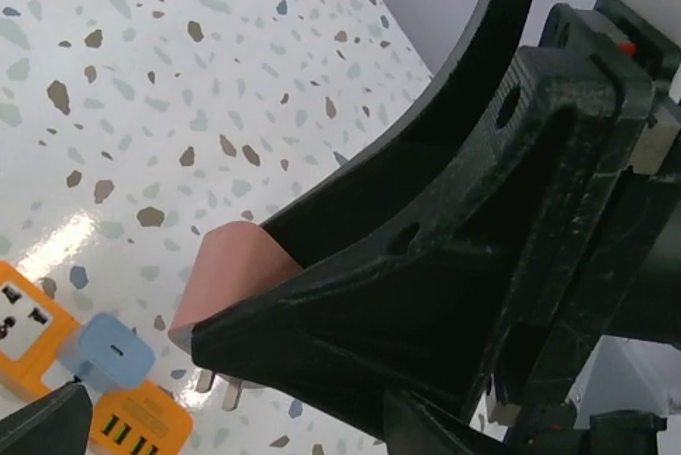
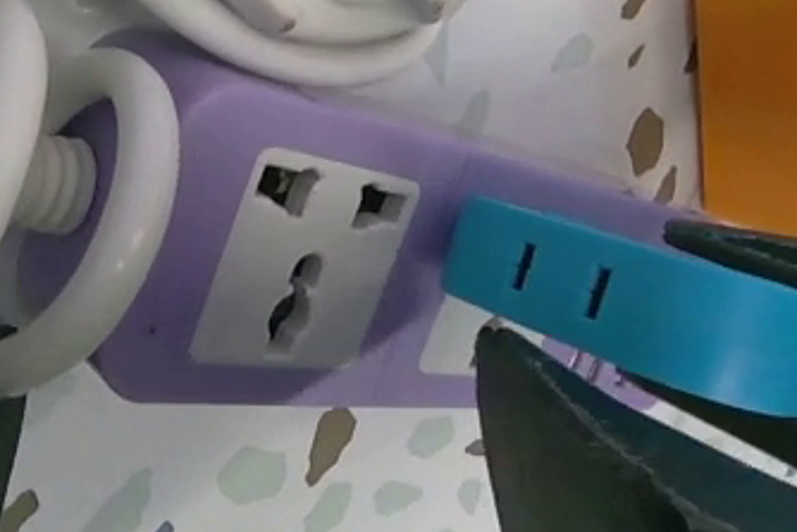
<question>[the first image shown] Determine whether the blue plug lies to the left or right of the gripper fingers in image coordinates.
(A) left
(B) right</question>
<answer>A</answer>
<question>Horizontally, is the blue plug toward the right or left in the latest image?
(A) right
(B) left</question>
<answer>A</answer>
